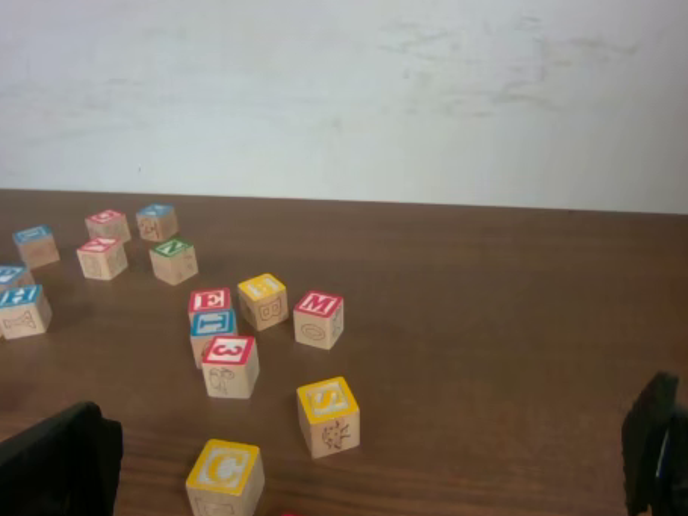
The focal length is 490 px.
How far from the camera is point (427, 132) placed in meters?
0.578

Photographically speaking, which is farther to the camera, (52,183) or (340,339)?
(52,183)

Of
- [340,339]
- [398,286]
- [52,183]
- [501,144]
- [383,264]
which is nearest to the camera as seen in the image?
[340,339]

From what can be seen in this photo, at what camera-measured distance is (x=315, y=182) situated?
625mm

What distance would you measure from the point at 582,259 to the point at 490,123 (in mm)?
186

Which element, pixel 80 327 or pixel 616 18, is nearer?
pixel 80 327

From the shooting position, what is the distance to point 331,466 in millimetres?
288

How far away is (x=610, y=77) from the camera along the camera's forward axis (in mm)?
526

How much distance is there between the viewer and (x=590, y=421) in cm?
31.5

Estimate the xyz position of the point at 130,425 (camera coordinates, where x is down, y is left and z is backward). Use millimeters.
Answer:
(108, 137, -316)

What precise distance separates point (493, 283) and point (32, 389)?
38.4 centimetres

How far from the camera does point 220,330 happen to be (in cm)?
35.2

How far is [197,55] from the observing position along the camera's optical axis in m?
0.565

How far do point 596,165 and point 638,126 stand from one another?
0.060 m

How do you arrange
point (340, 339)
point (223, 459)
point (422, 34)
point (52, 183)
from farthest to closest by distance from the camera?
1. point (52, 183)
2. point (422, 34)
3. point (340, 339)
4. point (223, 459)

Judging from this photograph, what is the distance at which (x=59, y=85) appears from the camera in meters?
0.599

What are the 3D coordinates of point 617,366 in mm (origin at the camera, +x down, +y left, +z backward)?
(80, -202, -359)

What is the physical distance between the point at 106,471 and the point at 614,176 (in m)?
0.627

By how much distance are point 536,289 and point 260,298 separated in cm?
24.9

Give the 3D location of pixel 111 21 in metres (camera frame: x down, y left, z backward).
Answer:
(-0.271, 0.267, -0.557)

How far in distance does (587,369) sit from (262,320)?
0.249m

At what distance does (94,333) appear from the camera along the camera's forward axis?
0.400 m
